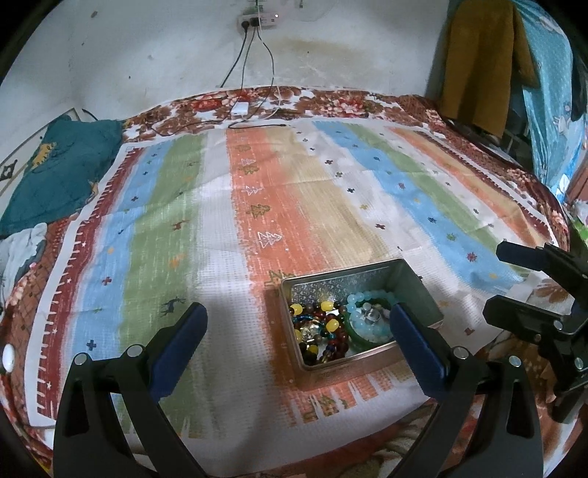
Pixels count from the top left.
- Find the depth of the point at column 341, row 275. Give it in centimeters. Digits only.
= 22.7
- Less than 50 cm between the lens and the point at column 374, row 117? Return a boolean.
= false
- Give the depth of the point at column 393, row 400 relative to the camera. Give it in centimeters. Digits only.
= 17.0
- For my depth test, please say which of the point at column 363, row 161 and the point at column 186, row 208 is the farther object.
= point at column 363, row 161
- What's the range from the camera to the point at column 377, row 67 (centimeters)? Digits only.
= 92.6
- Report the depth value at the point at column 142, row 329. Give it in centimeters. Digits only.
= 21.2
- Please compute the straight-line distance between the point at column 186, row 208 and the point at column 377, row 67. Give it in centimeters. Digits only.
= 125.8
